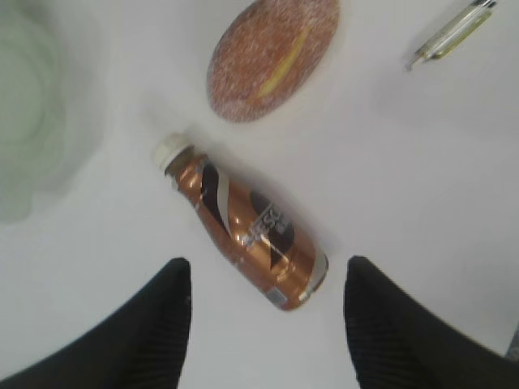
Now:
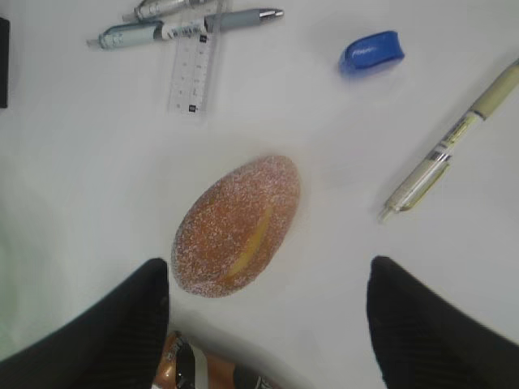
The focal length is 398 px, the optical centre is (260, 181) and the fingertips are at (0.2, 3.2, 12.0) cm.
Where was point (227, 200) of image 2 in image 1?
[267, 14]
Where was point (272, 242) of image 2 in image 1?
[302, 64]
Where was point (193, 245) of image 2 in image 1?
[229, 58]
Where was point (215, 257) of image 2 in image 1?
[248, 73]
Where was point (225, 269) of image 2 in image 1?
[256, 88]
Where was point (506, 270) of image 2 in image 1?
out of view
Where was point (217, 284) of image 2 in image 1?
[246, 104]
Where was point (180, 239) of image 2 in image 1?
[218, 52]
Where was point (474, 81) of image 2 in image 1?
out of view
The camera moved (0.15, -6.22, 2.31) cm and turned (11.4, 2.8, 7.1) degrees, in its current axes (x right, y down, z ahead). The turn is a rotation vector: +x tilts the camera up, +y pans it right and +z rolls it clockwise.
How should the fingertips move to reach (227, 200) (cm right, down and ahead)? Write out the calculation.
In image 1: (267, 14)
Lens distortion: small
With the camera's turn undone = (267, 14) rotated by (-11.4, -2.8, -7.1) degrees = (233, 102)
Disparity in y = 102 − 200 = -98 px
Pixels from centre = 102 − 181 = -79 px
Depth = (focal length × move down − pixels from centre × move ahead) / disparity = (398 × (-6.22) − (-79) × 2.31) / (-98) = (-2475.56 − (-182.49)) / (-98) = -2293.07 / (-98) = 23.4 cm
Right of the camera = (x − centre x) × depth / focal length = (227 − 260) × 23.4 / 398 = -1.9 cm
Down from the camera = (y − centre y) × depth / focal length = (200 − 181) × 23.4 / 398 = 1.1 cm
Offset = (right, down, depth) − fingertips = (-1.9, 1.1, 23.4) − (0.2, 3.2, 12.0) = (-2.1, -2.1, 11.4) cm
Between the fingers? no
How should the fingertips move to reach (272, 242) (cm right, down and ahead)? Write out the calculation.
In image 1: (302, 64)
Lens distortion: small
With the camera's turn undone = (302, 64) rotated by (-11.4, -2.8, -7.1) degrees = (272, 143)
Disparity in y = 143 − 242 = -99 px
Pixels from centre = 143 − 181 = -38 px
Depth = (focal length × move down − pixels from centre × move ahead) / disparity = (398 × (-6.22) − (-38) × 2.31) / (-99) = (-2475.56 − (-87.78)) / (-99) = -2387.78 / (-99) = 24.1 cm
Right of the camera = (x − centre x) × depth / focal length = (272 − 260) × 24.1 / 398 = 0.7 cm
Down from the camera = (y − centre y) × depth / focal length = (242 − 181) × 24.1 / 398 = 3.7 cm
Offset = (right, down, depth) − fingertips = (0.7, 3.7, 24.1) − (0.2, 3.2, 12.0) = (0.5, 0.5, 12.1) cm
Between the fingers? no
